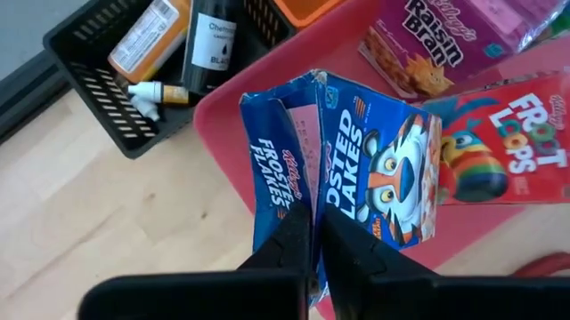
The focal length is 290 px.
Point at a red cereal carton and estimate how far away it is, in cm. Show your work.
Pixel: (505, 140)
Opposite edges: (496, 86), (498, 203)
Size in the image = √((498 − 496)² + (203 − 86)²) = 117 px
True size ≈ 7.3 cm
Distance = focal length × true size ÷ size in the image = 290 × 7.3 ÷ 117 = 18.1 cm
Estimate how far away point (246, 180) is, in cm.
22.1
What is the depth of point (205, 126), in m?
0.206
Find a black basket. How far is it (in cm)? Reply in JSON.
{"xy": [80, 43], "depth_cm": 22.1}
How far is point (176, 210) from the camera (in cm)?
26.2
